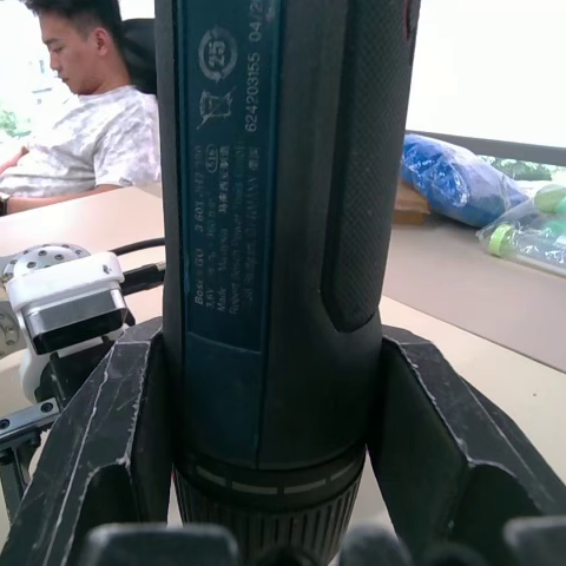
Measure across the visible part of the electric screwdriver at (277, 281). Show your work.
Actual size ≈ 3.2 cm
Edges: (165, 281), (381, 281)
Size in the image = 381 − 165 = 216 px
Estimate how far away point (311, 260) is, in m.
0.062
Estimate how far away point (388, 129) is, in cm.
6.1
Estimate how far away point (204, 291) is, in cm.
6.6
